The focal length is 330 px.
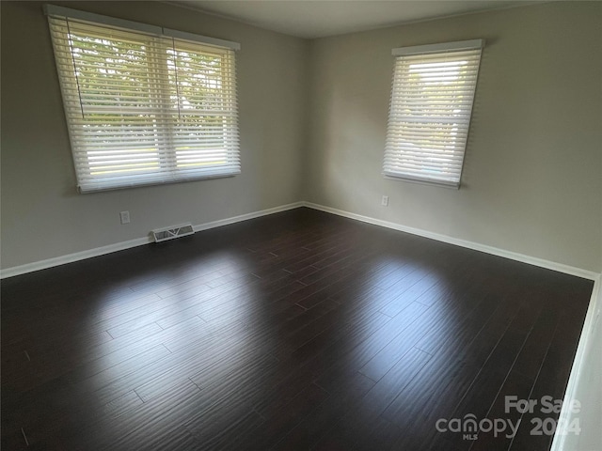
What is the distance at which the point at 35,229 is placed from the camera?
2846mm

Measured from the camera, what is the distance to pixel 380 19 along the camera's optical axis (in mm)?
3559

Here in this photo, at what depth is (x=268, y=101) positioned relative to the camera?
4.38 m

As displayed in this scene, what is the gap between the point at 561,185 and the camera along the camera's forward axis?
3.06 meters

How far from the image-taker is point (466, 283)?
2.93 meters

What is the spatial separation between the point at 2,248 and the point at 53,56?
1616 millimetres

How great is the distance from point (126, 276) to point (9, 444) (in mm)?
1553

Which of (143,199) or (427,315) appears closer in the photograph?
(427,315)

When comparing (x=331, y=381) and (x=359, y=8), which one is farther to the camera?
(x=359, y=8)

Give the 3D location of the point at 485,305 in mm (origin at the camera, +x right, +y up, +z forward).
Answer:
(1436, -625, 2570)

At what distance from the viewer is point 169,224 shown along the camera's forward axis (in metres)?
3.72

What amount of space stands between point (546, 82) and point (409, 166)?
1.48 metres

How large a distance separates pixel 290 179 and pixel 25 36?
128 inches

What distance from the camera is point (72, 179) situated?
297 cm

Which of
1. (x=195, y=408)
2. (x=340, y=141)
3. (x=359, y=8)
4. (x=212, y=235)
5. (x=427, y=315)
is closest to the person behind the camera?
(x=195, y=408)

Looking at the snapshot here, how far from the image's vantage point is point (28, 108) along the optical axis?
2.64 metres

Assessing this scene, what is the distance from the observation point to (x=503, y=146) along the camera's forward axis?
3309 mm

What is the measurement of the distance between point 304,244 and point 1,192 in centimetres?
269

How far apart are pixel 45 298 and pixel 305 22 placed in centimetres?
368

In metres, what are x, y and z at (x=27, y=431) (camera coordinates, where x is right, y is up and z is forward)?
(-1.21, -0.91, 1.46)

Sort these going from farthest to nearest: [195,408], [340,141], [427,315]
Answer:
[340,141] > [427,315] > [195,408]

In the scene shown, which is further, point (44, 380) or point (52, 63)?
point (52, 63)

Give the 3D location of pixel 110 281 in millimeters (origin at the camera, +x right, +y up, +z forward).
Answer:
(-1590, -467, 2762)
